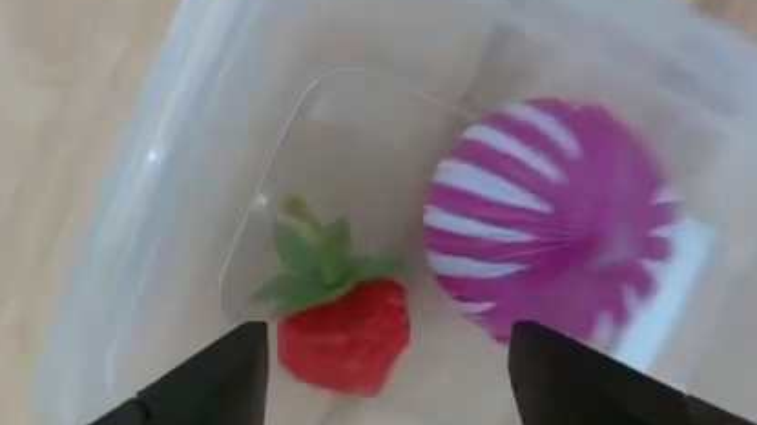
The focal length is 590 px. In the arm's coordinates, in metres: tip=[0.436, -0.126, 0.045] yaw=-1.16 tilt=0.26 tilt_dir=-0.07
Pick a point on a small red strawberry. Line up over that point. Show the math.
Small red strawberry: pixel (332, 292)
Spot straight below the gripper: (368, 315)
Error right in the picture: about -0.007 m
Error up in the picture: about 0.004 m
Picture right, in the arm's axes = (cos(yaw), sin(yaw)) = (cos(-1.16), sin(-1.16)) = (0.399, -0.917)
Picture up, in the arm's axes = (-sin(yaw), cos(yaw)) = (0.917, 0.399)
Move = error right * picture right + error up * picture up = -0.007 * (0.399, -0.917) + 0.004 * (0.917, 0.399) = (0.001, 0.008) m
Goal = tip + move = (0.436, -0.126) + (0.001, 0.008) = (0.437, -0.118) m
Length of the move = sqrt(0.001^2 + 0.008^2) = 0.008 m
Already lined up (within 0.02 m)? 0.008 < 0.02, so yes
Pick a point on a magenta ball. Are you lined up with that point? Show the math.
Magenta ball: pixel (551, 197)
Spot straight below the gripper: (368, 315)
Error right in the picture: about 0.039 m
Error up in the picture: about 0.028 m
Picture right, in the arm's axes = (cos(yaw), sin(yaw)) = (cos(-1.16), sin(-1.16)) = (0.399, -0.917)
Picture up, in the arm's axes = (-sin(yaw), cos(yaw)) = (0.917, 0.399)
Move = error right * picture right + error up * picture up = 0.039 * (0.399, -0.917) + 0.028 * (0.917, 0.399) = (0.041, -0.025) m
Goal = tip + move = (0.436, -0.126) + (0.041, -0.025) = (0.477, -0.151) m
Length of the move = sqrt(0.041^2 + (-0.025)^2) = 0.048 m
Lined up (within 0.02 m)? 0.048 >= 0.02, so no
